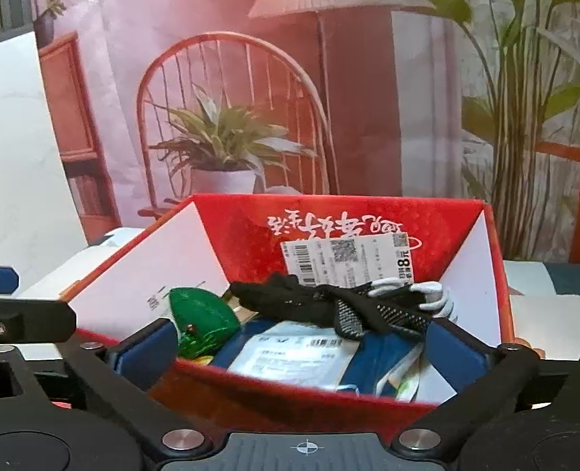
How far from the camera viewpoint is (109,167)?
0.86 meters

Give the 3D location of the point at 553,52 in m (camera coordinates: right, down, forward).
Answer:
(0.350, -0.244, 0.410)

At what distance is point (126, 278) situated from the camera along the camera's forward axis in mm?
333

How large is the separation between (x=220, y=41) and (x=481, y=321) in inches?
23.17

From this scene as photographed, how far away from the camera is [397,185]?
2.021ft

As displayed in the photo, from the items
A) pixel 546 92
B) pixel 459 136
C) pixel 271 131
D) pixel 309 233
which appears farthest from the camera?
pixel 271 131

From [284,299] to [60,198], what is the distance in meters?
1.05

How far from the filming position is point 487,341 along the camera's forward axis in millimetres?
201

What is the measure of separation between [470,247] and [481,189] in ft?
0.94

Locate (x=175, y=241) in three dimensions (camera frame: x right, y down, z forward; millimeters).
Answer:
(-117, 6, 399)

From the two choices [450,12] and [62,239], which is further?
[62,239]

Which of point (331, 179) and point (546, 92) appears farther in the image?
point (331, 179)

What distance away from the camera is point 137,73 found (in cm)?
70.8

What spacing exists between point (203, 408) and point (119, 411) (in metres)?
0.16

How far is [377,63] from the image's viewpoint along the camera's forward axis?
53.2cm

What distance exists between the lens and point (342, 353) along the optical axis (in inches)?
10.68

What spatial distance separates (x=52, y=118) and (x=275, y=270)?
0.81 m

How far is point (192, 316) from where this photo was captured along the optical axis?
35.4 cm

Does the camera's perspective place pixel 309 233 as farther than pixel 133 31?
No

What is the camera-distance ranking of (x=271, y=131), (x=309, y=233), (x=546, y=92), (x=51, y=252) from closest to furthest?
(x=309, y=233) < (x=546, y=92) < (x=271, y=131) < (x=51, y=252)

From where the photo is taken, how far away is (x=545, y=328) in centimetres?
33.7

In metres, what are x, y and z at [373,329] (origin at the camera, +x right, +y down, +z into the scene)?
(0.060, 0.069, 0.284)

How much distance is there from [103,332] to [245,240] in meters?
0.18
